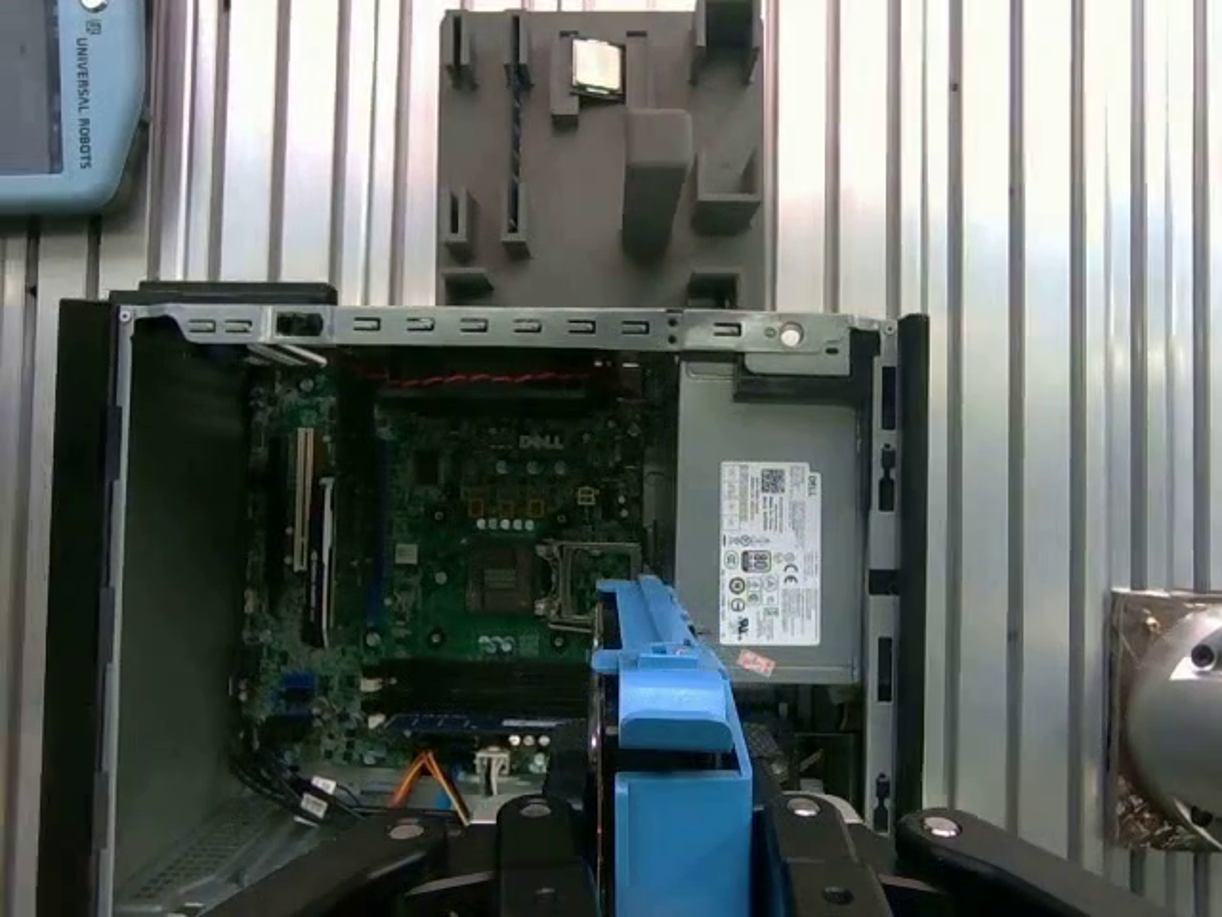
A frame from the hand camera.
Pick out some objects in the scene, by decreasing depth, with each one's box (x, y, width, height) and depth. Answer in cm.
1. silver cpu chip: [573, 38, 51, 61]; 47.3 cm
2. green motherboard: [239, 367, 422, 397]; 46.3 cm
3. metal cylindrical device: [1127, 609, 95, 237]; 44.0 cm

